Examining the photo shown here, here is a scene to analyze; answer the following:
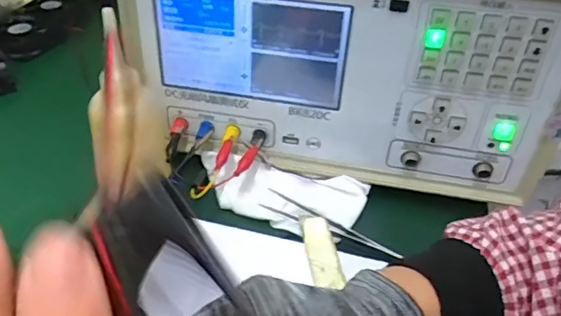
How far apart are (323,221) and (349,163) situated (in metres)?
0.075

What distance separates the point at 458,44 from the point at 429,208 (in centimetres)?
14.8

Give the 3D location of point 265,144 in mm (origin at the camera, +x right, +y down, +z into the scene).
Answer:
(-14, -12, 459)

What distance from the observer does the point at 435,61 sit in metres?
0.378

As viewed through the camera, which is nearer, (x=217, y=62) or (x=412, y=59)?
(x=412, y=59)

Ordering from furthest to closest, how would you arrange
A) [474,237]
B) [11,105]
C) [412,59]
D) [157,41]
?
[11,105] → [157,41] → [412,59] → [474,237]

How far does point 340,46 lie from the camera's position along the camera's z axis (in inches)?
15.46

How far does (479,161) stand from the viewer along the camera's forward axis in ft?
1.396

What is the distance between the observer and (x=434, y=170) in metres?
0.439

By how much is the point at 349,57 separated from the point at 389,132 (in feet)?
0.246

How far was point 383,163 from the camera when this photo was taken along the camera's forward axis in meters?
0.446

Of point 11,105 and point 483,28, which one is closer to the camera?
point 483,28

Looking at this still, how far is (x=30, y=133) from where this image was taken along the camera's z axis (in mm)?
629

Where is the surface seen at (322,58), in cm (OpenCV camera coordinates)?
(3.3, -7.9, 40.2)

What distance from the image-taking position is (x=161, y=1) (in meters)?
0.398

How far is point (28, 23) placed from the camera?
0.679m

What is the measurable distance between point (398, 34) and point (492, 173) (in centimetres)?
14.8

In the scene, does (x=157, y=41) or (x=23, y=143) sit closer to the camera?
(x=157, y=41)

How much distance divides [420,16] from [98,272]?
0.319 m

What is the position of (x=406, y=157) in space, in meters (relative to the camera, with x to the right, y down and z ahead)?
(0.108, 0.000, 0.437)

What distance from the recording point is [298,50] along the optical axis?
401mm

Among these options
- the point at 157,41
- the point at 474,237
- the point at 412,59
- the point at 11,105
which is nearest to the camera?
the point at 474,237

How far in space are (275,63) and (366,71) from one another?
73mm
